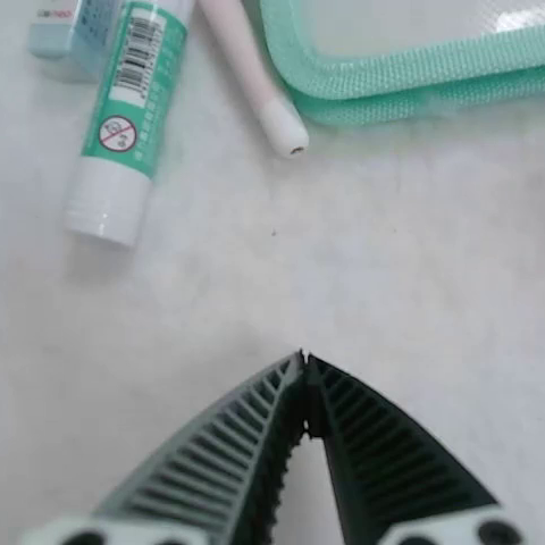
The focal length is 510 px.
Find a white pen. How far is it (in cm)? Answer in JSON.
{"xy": [256, 81], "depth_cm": 16.3}
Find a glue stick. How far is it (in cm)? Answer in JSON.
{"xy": [124, 125], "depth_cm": 15.0}
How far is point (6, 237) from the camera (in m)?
0.165
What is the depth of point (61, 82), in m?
0.174
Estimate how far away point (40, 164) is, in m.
0.169
